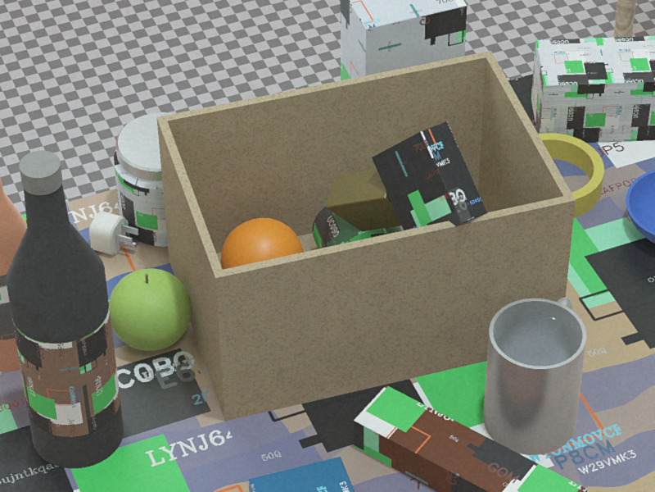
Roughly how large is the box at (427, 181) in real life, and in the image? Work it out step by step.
Physical size ≈ 7.2 cm
Endpoints: (408, 138), (445, 221)
Apparent size = √((445 - 408)² + (221 - 138)²) = 91 px
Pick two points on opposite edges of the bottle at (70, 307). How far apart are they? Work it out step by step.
Physical size ≈ 7.5 cm
Endpoints: (12, 315), (108, 303)
Apparent size = √((108 - 12)² + (315 - 303)²) = 97 px
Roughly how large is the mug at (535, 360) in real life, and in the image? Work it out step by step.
Physical size ≈ 12.9 cm
Endpoints: (529, 454), (540, 298)
Apparent size = √((540 - 529)² + (454 - 298)²) = 156 px
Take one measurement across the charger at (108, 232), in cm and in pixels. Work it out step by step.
Physical size ≈ 4.0 cm
Endpoints: (89, 228), (132, 239)
Apparent size = √((132 - 89)² + (239 - 228)²) = 44 px
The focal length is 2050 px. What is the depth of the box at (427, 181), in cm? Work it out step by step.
Depth = focal length × physical size / apparent size = 2050 × 7.2 / 91 = 162.2 cm
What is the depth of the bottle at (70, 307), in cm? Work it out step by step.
Depth = focal length × physical size / apparent size = 2050 × 7.5 / 97 = 158.5 cm
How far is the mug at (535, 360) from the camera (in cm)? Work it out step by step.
Depth = focal length × physical size / apparent size = 2050 × 12.9 / 156 = 169.5 cm
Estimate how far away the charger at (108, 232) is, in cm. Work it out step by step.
Depth = focal length × physical size / apparent size = 2050 × 4.0 / 44 = 186.4 cm
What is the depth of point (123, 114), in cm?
342.8
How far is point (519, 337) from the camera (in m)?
1.70
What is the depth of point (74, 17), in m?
3.62
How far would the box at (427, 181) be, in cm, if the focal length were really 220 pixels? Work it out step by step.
Depth = focal length × physical size / apparent size = 220 × 7.2 / 91 = 17.4 cm
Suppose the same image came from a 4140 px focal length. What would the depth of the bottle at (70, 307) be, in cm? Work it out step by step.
Depth = focal length × physical size / apparent size = 4140 × 7.5 / 97 = 320.1 cm
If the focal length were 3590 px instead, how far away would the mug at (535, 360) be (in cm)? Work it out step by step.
Depth = focal length × physical size / apparent size = 3590 × 12.9 / 156 = 296.9 cm
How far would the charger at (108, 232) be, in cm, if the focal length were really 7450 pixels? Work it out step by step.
Depth = focal length × physical size / apparent size = 7450 × 4.0 / 44 = 677.3 cm
